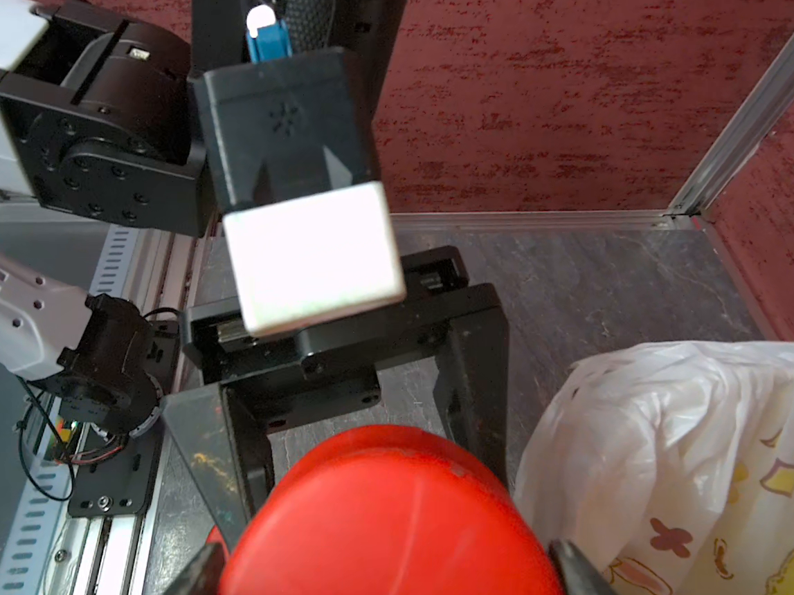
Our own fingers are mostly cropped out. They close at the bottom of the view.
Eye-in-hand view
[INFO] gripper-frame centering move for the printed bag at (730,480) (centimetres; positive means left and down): [-16.1, 7.4]
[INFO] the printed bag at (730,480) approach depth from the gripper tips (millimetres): 98
